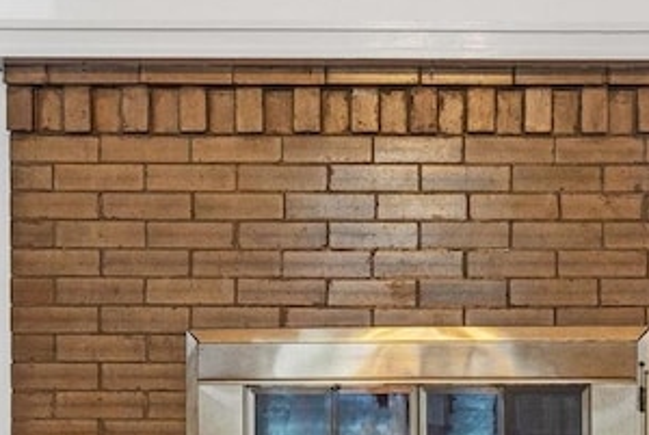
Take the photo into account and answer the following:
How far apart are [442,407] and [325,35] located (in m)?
0.96

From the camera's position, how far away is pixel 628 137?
324 cm

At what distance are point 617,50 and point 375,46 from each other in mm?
589

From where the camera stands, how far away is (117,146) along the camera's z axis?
3.32 meters

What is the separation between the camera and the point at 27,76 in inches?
130

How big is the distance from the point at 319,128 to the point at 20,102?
0.76 m

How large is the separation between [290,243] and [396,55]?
0.55 meters

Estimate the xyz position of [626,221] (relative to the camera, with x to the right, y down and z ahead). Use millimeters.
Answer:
(773, 10, 3232)

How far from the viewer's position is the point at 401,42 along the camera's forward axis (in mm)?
3115

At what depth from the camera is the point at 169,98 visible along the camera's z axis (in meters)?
3.30

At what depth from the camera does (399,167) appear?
10.7 feet

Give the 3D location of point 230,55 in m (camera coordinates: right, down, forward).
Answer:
(-0.23, -0.39, 3.15)

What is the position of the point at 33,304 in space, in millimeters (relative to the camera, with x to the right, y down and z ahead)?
(-743, 223, 3314)

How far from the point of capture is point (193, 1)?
3.21 meters

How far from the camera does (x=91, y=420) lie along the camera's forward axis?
329cm

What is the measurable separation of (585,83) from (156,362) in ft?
4.28

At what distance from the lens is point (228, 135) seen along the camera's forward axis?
3296 millimetres

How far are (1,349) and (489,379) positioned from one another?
1.25 metres
